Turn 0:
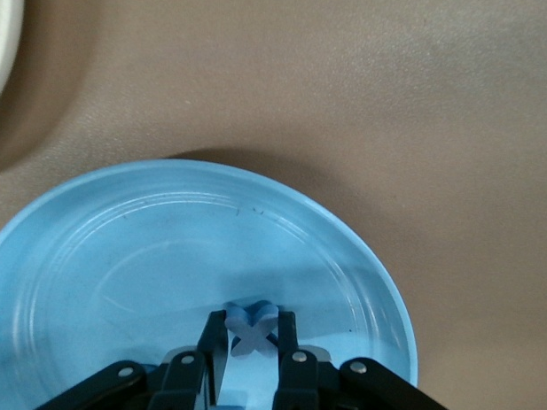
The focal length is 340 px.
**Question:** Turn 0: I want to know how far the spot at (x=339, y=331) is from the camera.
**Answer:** Approximately 16.4 centimeters.

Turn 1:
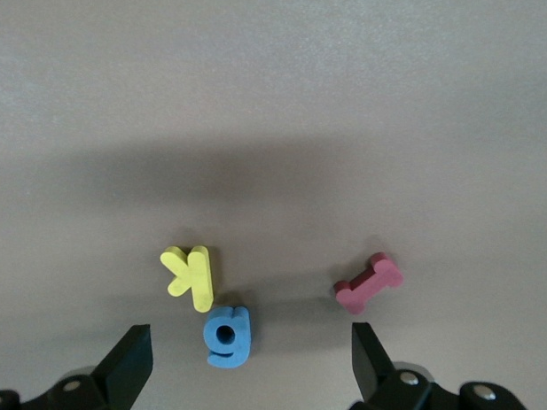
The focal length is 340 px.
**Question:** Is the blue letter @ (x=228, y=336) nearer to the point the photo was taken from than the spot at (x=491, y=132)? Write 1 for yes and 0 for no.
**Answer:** 0

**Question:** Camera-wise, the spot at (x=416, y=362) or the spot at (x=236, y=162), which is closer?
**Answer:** The spot at (x=236, y=162) is nearer the lens.

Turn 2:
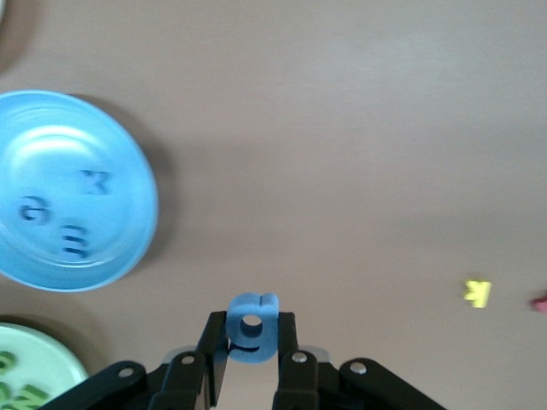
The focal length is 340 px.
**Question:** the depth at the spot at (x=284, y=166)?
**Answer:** Around 34.7 centimeters.

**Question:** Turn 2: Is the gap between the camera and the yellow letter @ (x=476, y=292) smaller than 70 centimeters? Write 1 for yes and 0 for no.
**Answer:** 1

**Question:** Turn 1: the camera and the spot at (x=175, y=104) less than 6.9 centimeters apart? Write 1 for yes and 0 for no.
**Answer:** 0

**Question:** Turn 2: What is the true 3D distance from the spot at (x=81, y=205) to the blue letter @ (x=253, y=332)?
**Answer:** Estimated: 27.8 centimeters.

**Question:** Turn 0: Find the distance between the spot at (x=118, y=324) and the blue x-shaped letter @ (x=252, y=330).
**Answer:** I get 7.1 centimeters.

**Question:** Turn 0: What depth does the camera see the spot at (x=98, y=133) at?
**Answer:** Approximately 15.0 centimeters.

